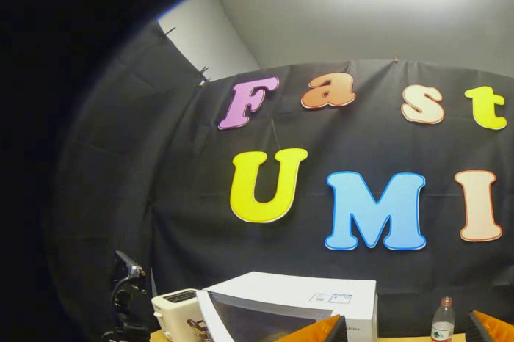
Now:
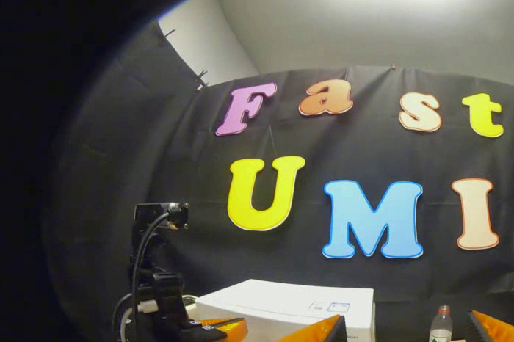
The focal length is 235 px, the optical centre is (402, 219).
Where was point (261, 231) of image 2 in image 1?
[263, 223]
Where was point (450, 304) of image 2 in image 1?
[452, 297]
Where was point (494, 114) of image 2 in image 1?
[497, 107]
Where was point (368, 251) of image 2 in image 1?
[370, 242]
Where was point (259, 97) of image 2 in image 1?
[261, 91]
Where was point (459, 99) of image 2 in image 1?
[462, 92]
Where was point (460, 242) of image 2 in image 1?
[463, 234]
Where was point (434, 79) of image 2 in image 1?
[436, 72]
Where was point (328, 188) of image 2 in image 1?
[331, 179]
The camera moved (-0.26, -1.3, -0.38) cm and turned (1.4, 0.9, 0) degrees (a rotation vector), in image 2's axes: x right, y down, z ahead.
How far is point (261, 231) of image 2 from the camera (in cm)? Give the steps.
Match in image 1: (263, 223)
Lens distortion: too large to triangulate
Depth ≈ 73.0 cm
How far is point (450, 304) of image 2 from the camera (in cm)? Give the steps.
Match in image 1: (452, 297)
Lens distortion: too large to triangulate
Depth ≈ 77.7 cm
